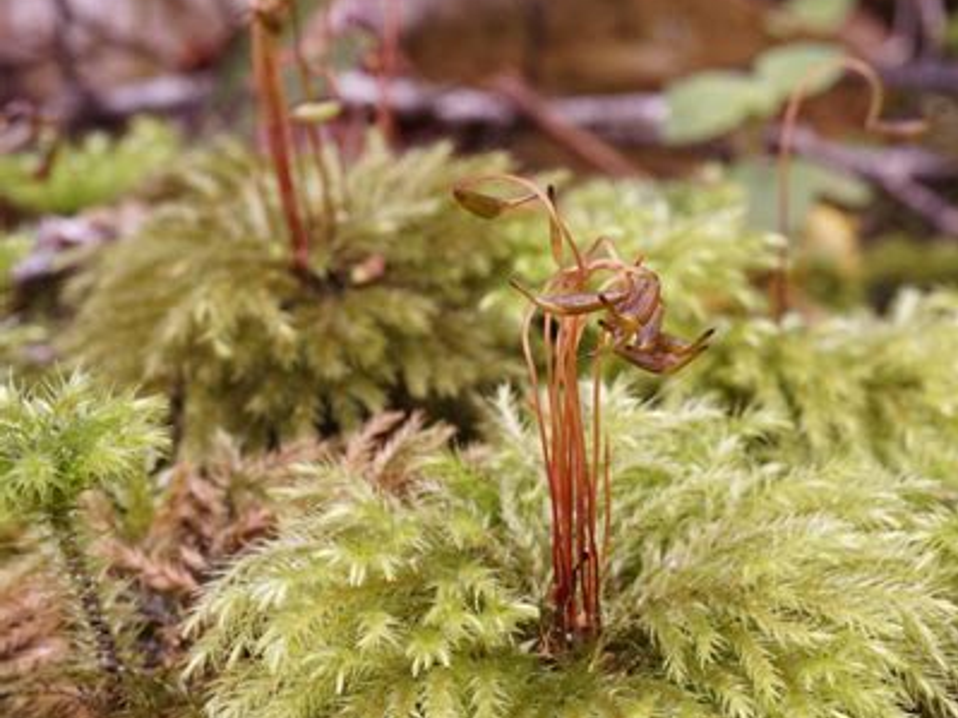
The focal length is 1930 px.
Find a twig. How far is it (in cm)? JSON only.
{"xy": [565, 128], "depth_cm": 21.6}
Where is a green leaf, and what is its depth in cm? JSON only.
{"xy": [795, 70], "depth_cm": 19.6}
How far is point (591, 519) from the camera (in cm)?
12.4
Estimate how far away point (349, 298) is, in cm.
15.2
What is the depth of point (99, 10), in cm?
22.0
